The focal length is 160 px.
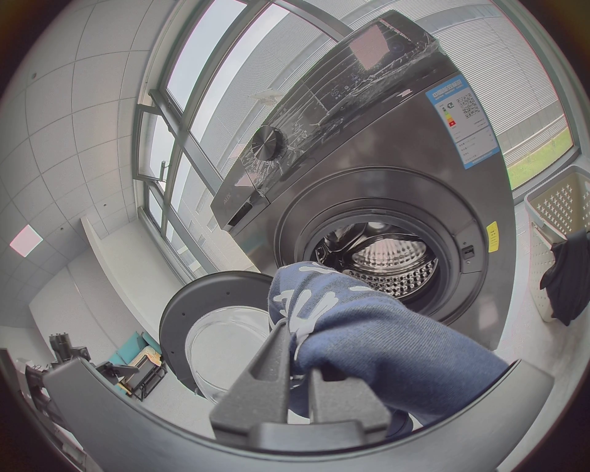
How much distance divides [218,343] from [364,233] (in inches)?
22.64

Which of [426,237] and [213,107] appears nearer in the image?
[426,237]

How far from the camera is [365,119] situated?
16.8cm

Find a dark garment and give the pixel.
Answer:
(569,276)

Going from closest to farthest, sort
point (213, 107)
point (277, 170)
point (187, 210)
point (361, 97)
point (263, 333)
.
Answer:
point (361, 97)
point (277, 170)
point (263, 333)
point (213, 107)
point (187, 210)

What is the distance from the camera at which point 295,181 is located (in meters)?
0.265

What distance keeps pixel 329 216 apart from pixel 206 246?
251.0 cm

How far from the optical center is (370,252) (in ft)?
1.954

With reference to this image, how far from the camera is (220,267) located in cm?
244.2

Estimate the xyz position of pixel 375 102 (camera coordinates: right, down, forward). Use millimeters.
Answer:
(99, -166, 150)

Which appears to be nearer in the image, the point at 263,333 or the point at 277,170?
the point at 277,170

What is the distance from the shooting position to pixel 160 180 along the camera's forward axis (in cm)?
188.6

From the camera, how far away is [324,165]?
229 millimetres

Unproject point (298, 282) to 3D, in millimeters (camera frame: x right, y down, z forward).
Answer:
(2, 30, 100)

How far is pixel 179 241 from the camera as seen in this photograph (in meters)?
2.783

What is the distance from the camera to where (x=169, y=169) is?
171.3 cm

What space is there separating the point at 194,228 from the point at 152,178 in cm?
118.8

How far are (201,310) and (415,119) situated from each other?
532 mm
